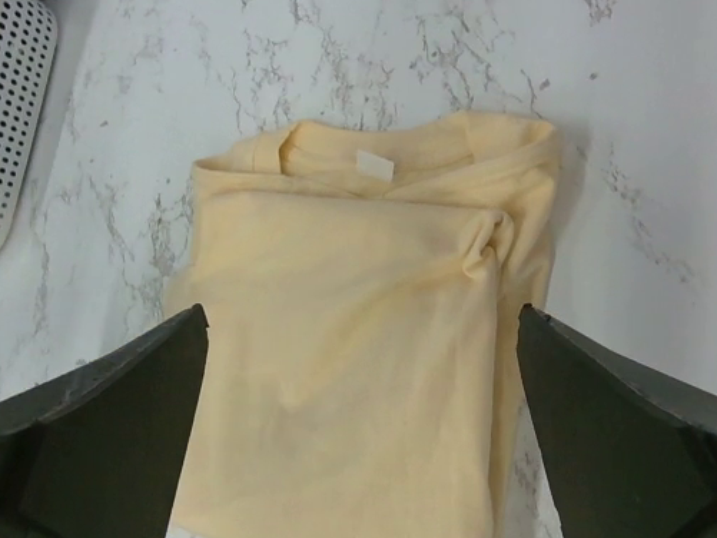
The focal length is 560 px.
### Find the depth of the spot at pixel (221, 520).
The depth is 318 millimetres.

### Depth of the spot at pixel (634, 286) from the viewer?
Depth: 278 millimetres.

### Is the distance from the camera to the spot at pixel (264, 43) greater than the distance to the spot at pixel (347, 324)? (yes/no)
Yes

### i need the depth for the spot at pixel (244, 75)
Depth: 453 millimetres.

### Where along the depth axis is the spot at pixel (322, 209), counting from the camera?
About 352 millimetres.

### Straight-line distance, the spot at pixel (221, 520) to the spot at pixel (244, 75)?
Roughly 328 millimetres in a straight line.

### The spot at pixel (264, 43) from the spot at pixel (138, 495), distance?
~411 millimetres

